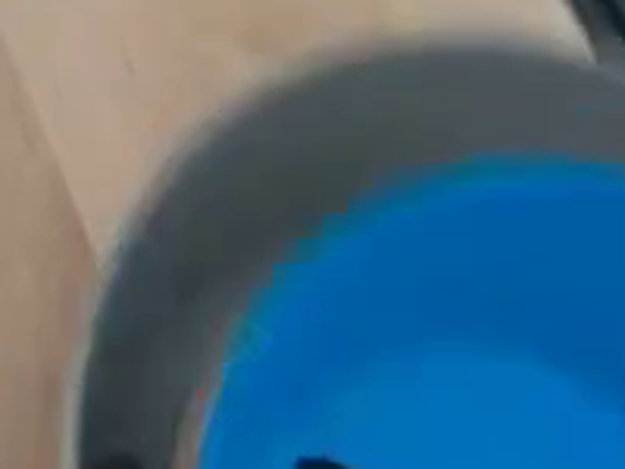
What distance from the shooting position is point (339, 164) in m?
0.184

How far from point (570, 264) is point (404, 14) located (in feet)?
0.433

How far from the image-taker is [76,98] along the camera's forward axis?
23.5 centimetres

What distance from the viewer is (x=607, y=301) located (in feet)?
0.581

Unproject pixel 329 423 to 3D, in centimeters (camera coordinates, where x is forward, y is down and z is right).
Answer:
(16.2, 3.0, 0.2)

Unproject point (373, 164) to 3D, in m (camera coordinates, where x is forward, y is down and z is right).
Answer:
(0.187, -0.012, 0.010)

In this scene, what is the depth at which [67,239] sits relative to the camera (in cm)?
21.8

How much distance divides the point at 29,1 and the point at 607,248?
147mm

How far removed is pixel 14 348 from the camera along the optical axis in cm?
20.1

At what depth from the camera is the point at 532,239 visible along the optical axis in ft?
0.561

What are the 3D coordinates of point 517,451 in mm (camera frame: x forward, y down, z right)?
(177, 37, 34)

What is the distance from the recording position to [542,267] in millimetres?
174

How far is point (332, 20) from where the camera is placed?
27.7cm

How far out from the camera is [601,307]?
0.178 m
